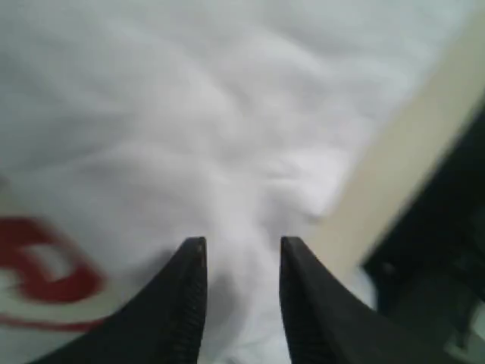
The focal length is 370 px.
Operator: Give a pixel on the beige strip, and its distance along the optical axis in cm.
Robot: (402, 167), 20.4 cm
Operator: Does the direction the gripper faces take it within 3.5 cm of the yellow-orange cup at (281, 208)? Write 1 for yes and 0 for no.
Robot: Not in the image
